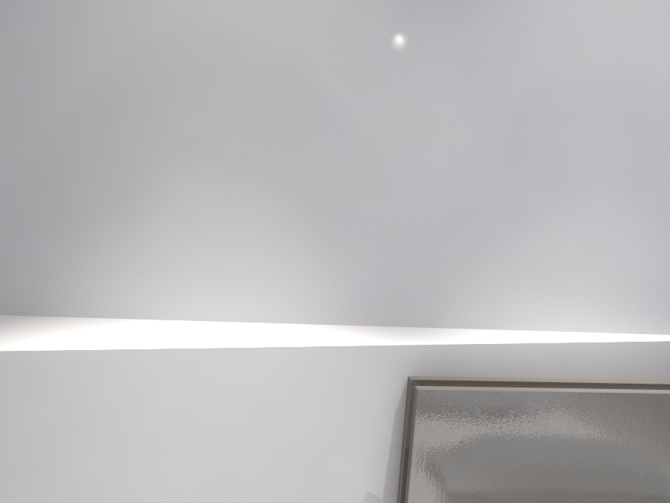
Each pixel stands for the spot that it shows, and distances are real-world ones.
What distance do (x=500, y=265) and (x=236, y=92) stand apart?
31.1 inches

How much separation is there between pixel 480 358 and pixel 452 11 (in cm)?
83

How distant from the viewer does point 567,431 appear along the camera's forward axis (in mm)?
1620

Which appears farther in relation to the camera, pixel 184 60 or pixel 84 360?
pixel 184 60

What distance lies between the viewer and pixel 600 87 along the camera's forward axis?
169 cm

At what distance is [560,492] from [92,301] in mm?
1212

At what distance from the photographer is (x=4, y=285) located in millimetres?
1564

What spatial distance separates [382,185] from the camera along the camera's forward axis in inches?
65.2

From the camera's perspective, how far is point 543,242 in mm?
1755

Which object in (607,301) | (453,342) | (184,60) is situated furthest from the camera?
(607,301)

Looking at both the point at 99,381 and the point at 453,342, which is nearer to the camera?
the point at 99,381

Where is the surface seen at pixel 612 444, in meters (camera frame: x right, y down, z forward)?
(0.67, 0.46, 1.64)

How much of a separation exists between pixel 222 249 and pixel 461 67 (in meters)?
0.72

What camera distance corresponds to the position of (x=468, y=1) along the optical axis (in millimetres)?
1600

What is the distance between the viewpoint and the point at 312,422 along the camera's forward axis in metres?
1.58

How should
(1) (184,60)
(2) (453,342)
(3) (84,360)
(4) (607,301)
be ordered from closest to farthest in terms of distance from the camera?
(3) (84,360)
(1) (184,60)
(2) (453,342)
(4) (607,301)

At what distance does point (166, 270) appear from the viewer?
5.30 feet

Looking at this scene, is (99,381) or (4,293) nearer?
(99,381)

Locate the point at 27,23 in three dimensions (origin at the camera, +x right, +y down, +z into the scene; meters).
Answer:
(-0.67, -0.50, 1.46)

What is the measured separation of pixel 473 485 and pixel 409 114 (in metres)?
0.89

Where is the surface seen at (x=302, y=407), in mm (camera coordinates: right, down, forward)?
(-76, 359, 1562)

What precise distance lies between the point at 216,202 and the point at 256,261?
17 cm

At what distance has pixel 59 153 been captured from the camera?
5.00 feet
